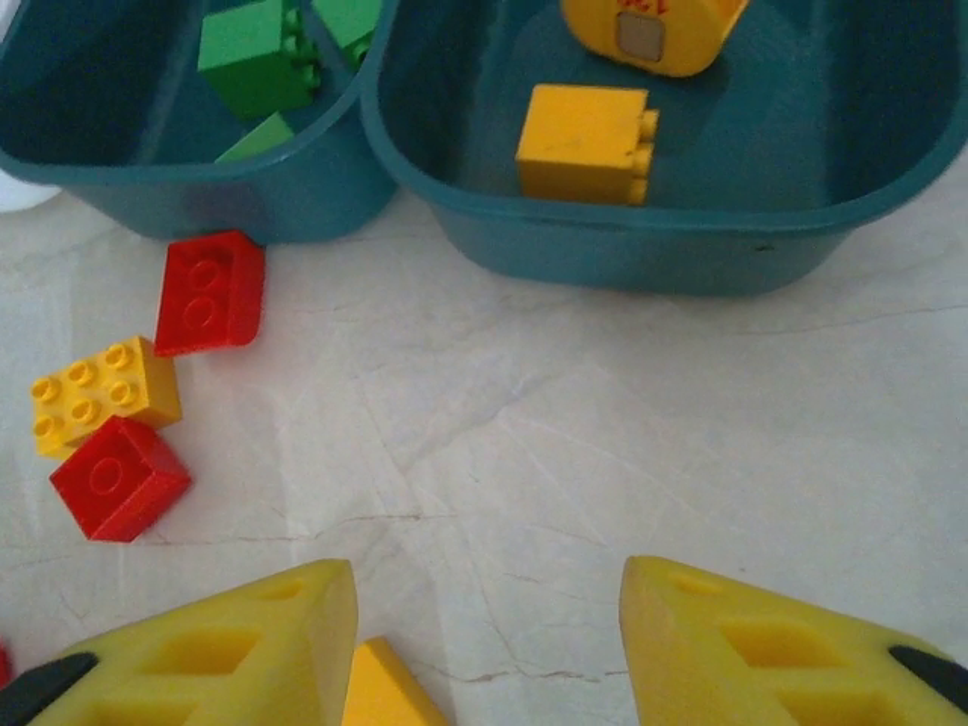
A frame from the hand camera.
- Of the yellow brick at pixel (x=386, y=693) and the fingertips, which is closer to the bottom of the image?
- The yellow brick at pixel (x=386, y=693)
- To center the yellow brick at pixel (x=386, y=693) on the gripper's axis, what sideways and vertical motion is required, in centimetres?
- Left by 2.8 cm, down by 8.7 cm
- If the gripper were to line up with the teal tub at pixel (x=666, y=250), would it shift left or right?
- Right
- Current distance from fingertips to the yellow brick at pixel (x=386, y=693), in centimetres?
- Roughly 10.1 cm
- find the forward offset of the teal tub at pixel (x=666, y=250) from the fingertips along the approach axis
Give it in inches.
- Roughly 3.7 in
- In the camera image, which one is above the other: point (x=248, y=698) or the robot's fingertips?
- The robot's fingertips
